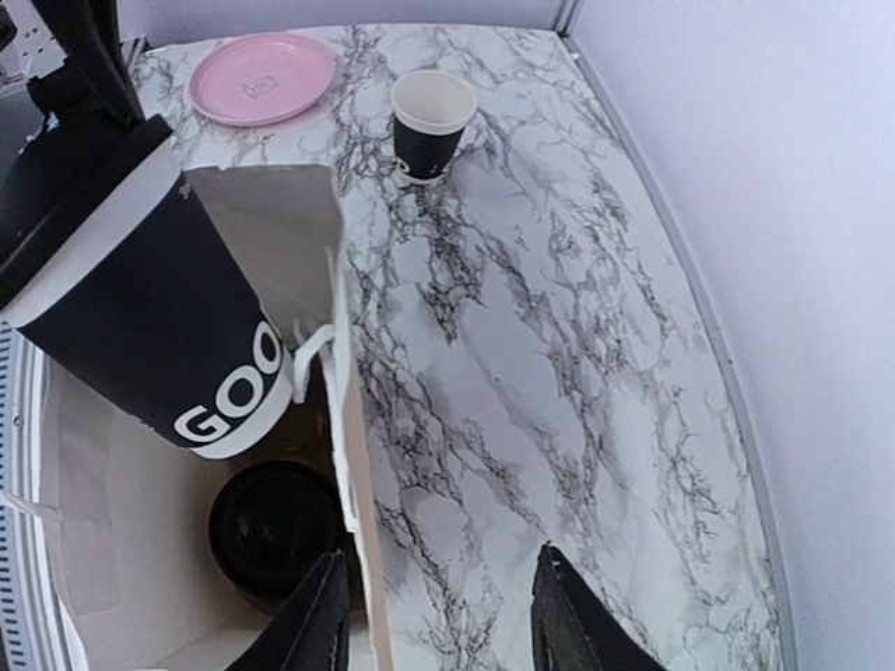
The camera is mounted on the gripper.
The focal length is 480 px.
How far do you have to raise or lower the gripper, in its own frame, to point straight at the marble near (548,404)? You'd move 17.6 centimeters down.
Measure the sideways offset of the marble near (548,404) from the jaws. For the marble near (548,404): 11.0 centimeters right.
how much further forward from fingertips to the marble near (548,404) About 31.9 centimeters, forward only.
